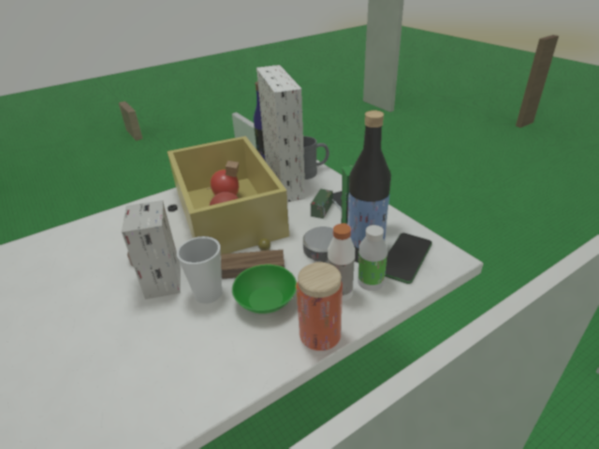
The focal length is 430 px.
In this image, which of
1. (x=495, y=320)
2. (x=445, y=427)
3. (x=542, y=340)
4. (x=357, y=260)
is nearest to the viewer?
(x=495, y=320)

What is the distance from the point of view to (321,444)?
36.1cm

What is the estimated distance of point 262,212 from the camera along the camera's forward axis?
0.883 metres

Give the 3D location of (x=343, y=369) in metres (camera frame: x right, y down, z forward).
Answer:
(0.157, 0.520, 1.533)

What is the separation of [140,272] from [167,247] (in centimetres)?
7.2

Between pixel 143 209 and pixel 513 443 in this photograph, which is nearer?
pixel 143 209

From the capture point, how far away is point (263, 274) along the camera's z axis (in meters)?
0.818

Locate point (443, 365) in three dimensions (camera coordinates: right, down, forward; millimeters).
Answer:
(141, 139, 419)

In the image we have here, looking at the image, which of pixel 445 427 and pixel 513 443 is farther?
pixel 513 443

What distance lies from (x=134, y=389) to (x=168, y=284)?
0.664 ft

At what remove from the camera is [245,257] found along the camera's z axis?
855mm

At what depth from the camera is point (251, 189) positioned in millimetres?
1113

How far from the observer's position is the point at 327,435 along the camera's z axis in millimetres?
367

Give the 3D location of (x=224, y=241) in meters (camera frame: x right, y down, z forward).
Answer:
(-0.156, 0.036, 0.885)

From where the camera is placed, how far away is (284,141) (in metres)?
0.964

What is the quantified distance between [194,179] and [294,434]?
0.857m

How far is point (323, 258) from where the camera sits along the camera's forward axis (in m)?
0.860

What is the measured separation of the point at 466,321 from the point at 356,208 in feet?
3.715

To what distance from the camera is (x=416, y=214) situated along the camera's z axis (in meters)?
2.297

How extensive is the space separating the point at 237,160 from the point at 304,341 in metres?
0.585

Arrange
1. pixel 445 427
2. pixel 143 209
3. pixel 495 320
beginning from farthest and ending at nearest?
1. pixel 143 209
2. pixel 445 427
3. pixel 495 320

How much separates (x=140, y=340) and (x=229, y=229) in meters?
0.271
